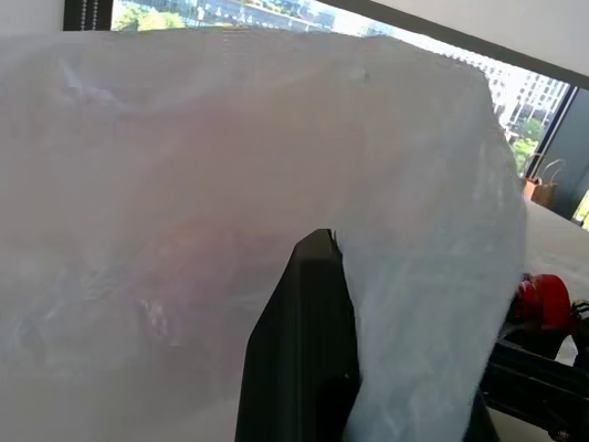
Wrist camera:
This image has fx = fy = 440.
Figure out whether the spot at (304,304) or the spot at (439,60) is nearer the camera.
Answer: the spot at (304,304)
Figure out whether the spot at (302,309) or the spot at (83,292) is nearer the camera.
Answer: the spot at (302,309)
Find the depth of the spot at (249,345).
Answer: 7.2 centimeters
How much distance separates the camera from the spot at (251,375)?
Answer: 6.7 centimeters
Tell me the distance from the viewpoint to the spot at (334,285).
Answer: 7.2 centimeters
